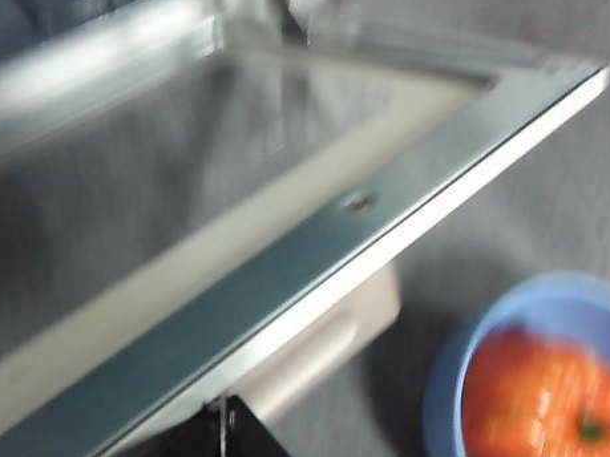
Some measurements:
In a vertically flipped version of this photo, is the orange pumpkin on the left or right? right
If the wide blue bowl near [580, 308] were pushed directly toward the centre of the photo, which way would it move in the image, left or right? left
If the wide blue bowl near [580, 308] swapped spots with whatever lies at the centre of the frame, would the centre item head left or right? right
